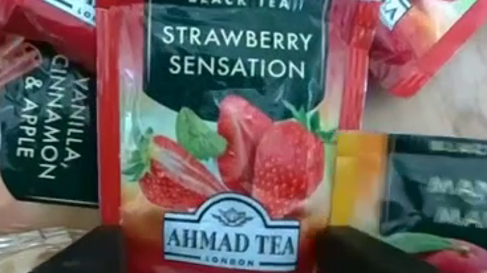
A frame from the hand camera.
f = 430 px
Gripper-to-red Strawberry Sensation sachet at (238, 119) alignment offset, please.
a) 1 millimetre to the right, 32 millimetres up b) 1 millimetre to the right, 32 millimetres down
a
